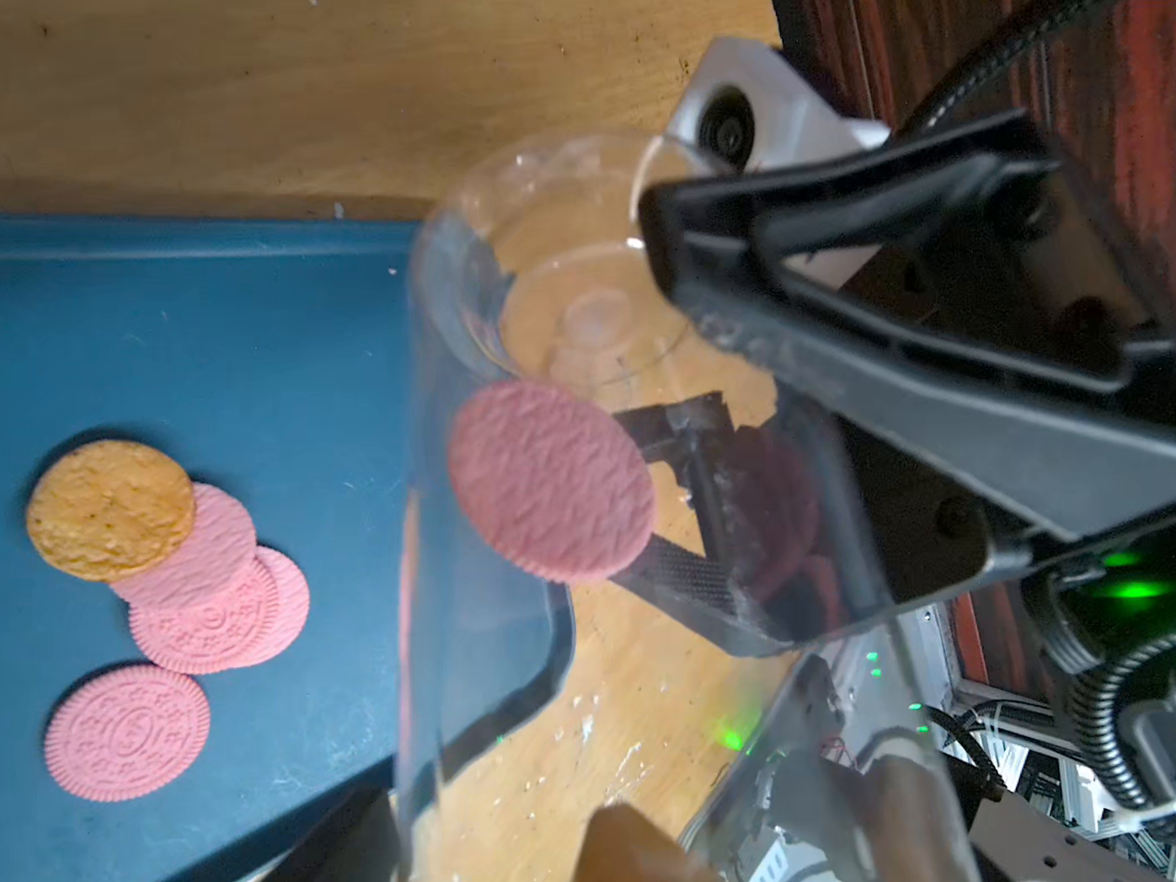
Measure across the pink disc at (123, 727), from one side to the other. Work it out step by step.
True size ≈ 4.3 cm
Edges: (98, 676), (154, 789)
Apparent size = √((154 − 98)² + (789 − 676)²) = 126 px
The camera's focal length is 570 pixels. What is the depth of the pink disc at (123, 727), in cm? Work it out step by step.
Distance from the camera = focal length × true size ÷ apparent size = 570 × 4.3 ÷ 126 = 19.5 cm
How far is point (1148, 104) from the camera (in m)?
0.339
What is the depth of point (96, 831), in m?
0.193
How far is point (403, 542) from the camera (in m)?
0.253
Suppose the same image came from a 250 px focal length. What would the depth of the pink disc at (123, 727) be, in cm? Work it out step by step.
Distance from the camera = focal length × true size ÷ apparent size = 250 × 4.3 ÷ 126 = 8.5 cm
